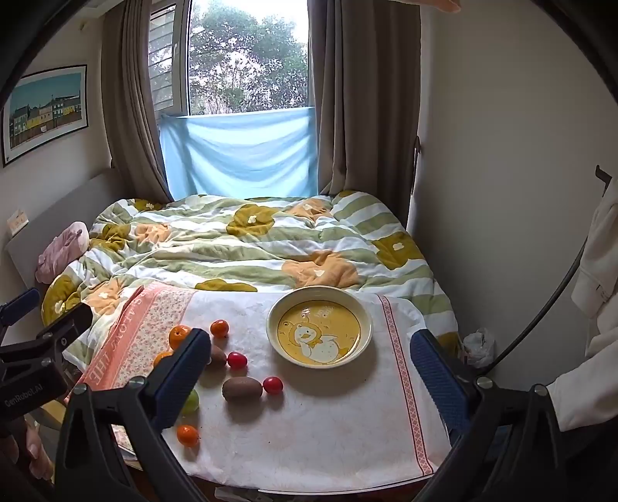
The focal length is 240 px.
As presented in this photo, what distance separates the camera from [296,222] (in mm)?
1057

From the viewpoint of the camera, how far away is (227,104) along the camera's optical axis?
49.99 inches

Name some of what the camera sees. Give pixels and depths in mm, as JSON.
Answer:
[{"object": "bowl", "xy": [367, 323], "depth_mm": 434}, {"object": "white tablecloth", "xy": [328, 425], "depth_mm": 302}]

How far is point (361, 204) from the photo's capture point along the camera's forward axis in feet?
3.90

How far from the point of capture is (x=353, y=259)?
903 mm

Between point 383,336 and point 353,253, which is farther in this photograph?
point 353,253

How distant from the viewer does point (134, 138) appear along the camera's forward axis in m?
1.11

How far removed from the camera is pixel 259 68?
3.725ft

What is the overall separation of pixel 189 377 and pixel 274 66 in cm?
170.7

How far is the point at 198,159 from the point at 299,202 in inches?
33.24

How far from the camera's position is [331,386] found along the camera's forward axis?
35.8cm

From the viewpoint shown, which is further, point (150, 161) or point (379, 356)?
point (150, 161)

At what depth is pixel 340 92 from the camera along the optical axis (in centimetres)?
99.8

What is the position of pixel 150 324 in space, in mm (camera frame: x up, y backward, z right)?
(-140, -443, -365)

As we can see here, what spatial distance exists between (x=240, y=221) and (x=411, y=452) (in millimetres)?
1126

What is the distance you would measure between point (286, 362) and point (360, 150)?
1.17 meters

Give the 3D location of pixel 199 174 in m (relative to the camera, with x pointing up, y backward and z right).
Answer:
(0.652, -1.513, -0.805)

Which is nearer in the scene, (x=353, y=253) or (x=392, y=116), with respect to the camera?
(x=353, y=253)
